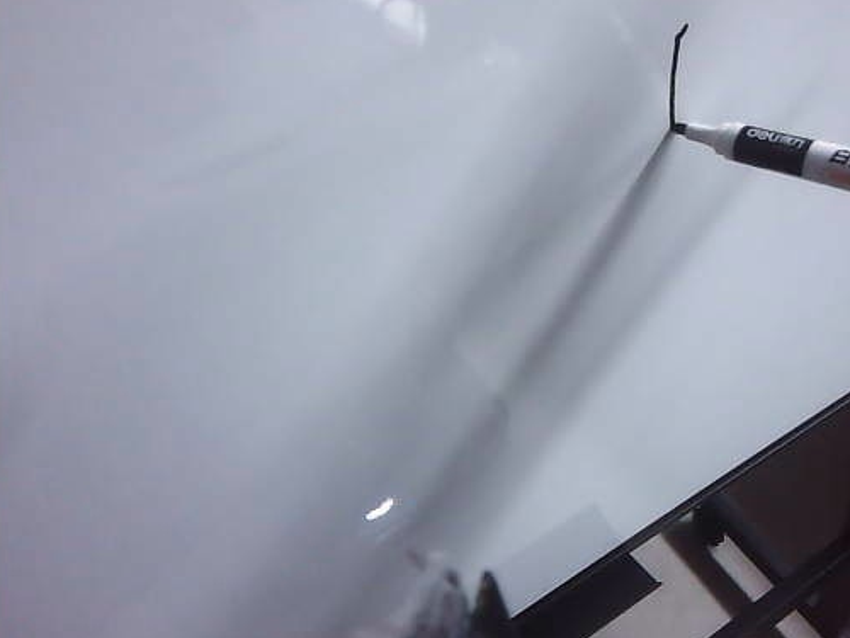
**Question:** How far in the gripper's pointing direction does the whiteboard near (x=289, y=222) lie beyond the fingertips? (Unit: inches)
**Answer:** Only counting the approach direction, the whiteboard near (x=289, y=222) is forward of the fingertip plane by 6.3 in.

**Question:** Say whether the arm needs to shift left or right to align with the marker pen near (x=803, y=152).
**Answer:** In the photo, the marker pen near (x=803, y=152) is found to the right of the gripper.

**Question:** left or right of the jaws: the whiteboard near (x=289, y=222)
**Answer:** To grasp the whiteboard near (x=289, y=222), the jaws have to slide left.

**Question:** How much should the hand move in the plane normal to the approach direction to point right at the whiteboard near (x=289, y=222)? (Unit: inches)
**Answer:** To line the gripper up with the whiteboard near (x=289, y=222) in its own frame, it should move 2.8 in to the left and 0.8 in down.

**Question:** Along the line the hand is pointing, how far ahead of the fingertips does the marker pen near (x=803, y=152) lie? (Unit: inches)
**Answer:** The marker pen near (x=803, y=152) lies ahead of the gripper tips, along the gripper axis, by 8.3 in.

